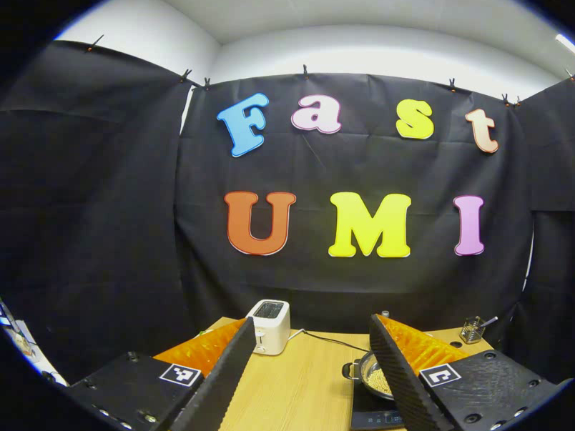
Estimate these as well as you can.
Prompt: Work out how far the point at (328, 291) is from the point at (272, 201). [m]
Response: 0.453

Prompt: Depth of the point at (402, 231) from the viewer in m?
Response: 0.772

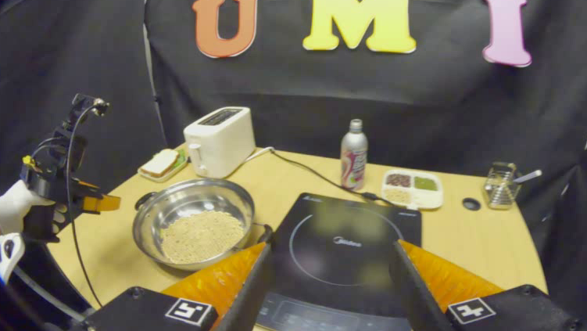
Prompt: Work out how far the point at (366, 83) is from the point at (170, 228). [m]
Response: 0.720

Prompt: Depth of the point at (115, 186) from the viewer in m?
Response: 0.867

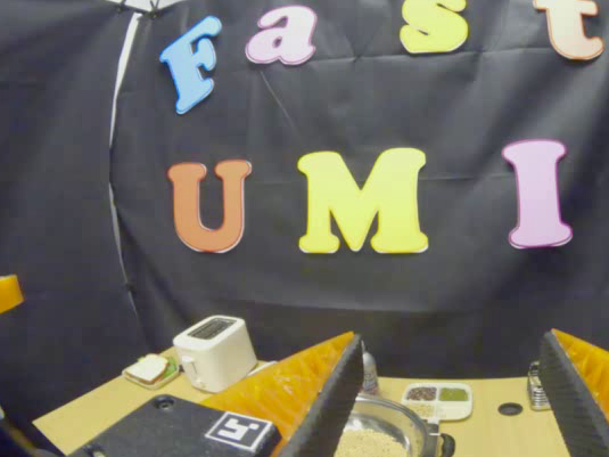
Prompt: Work out how far the point at (229, 378) is from the point at (437, 235). [m]
Response: 0.713

Prompt: Depth of the point at (307, 249) from the viewer in m?
Response: 1.069

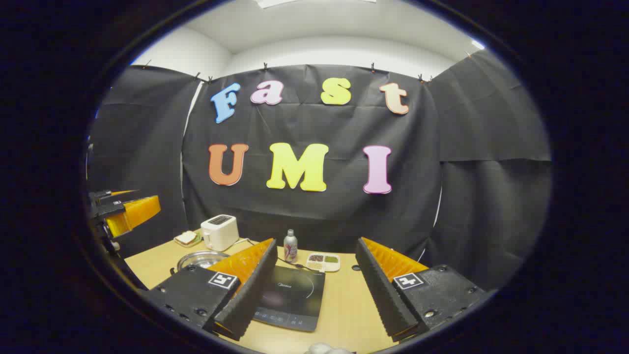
Prompt: Work out how far the point at (308, 153) is from the point at (275, 95). [m]
Response: 0.586

Prompt: Depth of the point at (275, 95) from the viewer in m?
Response: 0.994

